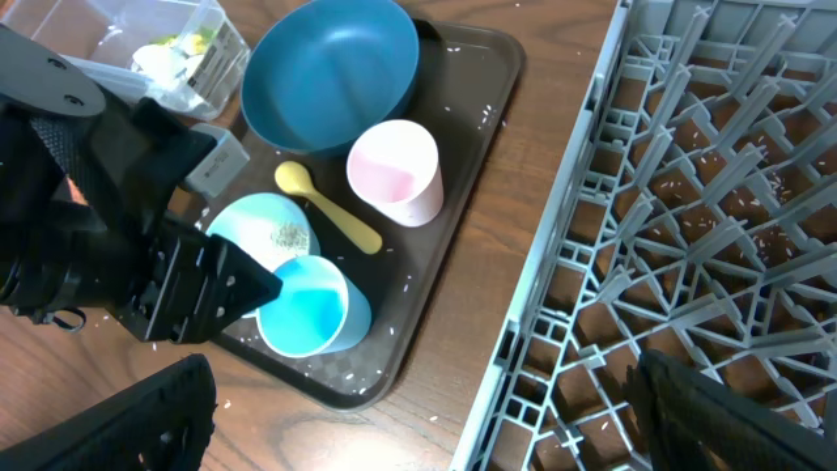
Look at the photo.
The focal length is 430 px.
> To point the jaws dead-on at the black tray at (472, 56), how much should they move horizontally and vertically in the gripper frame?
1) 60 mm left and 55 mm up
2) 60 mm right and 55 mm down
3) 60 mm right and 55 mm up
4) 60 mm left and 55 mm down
3)
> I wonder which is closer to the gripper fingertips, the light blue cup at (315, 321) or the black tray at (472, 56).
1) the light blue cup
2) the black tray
1)
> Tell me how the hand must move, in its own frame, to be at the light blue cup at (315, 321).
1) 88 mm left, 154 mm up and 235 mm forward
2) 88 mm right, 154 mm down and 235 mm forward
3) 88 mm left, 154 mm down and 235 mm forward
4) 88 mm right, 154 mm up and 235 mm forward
3)
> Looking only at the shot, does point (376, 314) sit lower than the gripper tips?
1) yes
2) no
2)
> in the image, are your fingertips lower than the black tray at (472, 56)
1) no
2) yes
2)
